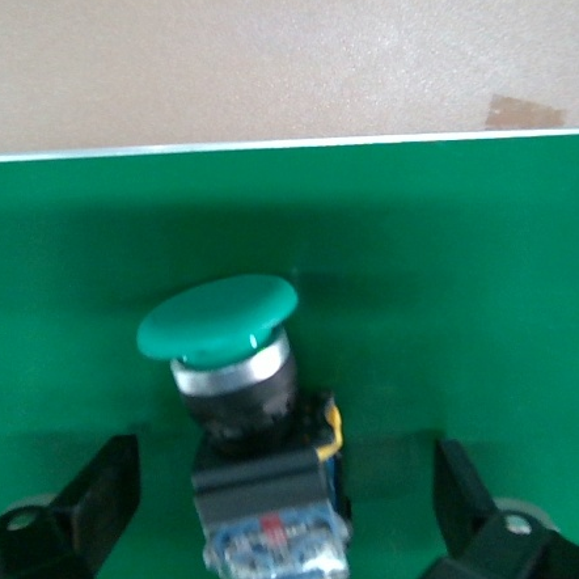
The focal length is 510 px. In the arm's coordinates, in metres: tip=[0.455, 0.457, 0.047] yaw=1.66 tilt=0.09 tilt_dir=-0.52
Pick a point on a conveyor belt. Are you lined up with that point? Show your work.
Conveyor belt: pixel (556, 294)
Going straight down, the gripper lands at: (290, 452)
Offset right in the picture ≈ 0.074 m
Offset up in the picture ≈ 0.056 m
Picture right, in the arm's axes = (cos(yaw), sin(yaw)) = (cos(1.66), sin(1.66)) = (-0.089, 0.996)
Picture up, in the arm's axes = (-sin(yaw), cos(yaw)) = (-0.996, -0.089)
Move = offset right · picture right + offset up · picture up = 0.074 · (-0.089, 0.996) + 0.056 · (-0.996, -0.089) = (-0.062, 0.069) m
Goal = tip + move = (0.455, 0.457) + (-0.062, 0.069) = (0.393, 0.526) m
Distance to move = √((-0.062)² + 0.069²) = 0.093 m
Lined up (within 0.02 m)? 0.093 ≥ 0.02, so no
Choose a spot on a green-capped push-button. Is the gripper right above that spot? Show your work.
Green-capped push-button: pixel (246, 436)
Going straight down, the gripper lands at: (290, 452)
Offset right in the picture ≈ -0.007 m
Offset up in the picture ≈ 0.022 m
Picture right, in the arm's axes = (cos(yaw), sin(yaw)) = (cos(1.66), sin(1.66)) = (-0.089, 0.996)
Picture up, in the arm's axes = (-sin(yaw), cos(yaw)) = (-0.996, -0.089)
Move = offset right · picture right + offset up · picture up = -0.007 · (-0.089, 0.996) + 0.022 · (-0.996, -0.089) = (-0.021, -0.009) m
Goal = tip + move = (0.455, 0.457) + (-0.021, -0.009) = (0.434, 0.448) m
Distance to move = √((-0.021)² + (-0.009)²) = 0.023 m
Lined up (within 0.02 m)? 0.023 ≥ 0.02, so no
